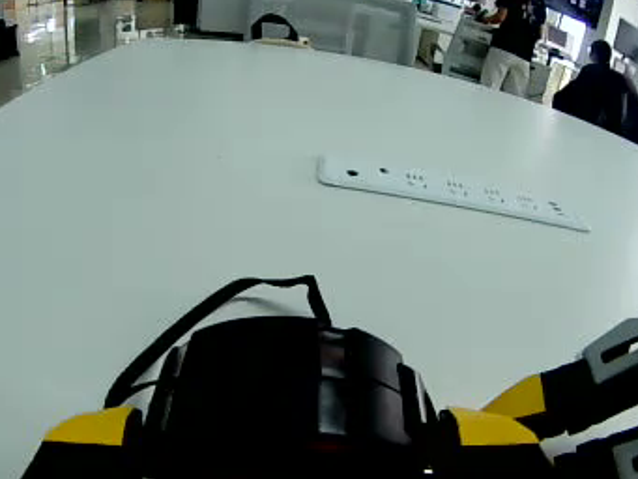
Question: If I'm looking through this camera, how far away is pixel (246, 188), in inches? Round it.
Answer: approximately 12 in

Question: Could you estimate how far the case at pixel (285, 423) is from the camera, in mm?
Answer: approximately 79 mm

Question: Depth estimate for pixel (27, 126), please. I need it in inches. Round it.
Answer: approximately 14 in

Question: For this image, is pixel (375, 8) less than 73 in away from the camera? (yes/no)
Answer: yes

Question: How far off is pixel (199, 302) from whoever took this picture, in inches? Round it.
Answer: approximately 8 in

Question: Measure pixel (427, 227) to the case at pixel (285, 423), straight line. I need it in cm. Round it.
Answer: approximately 25 cm

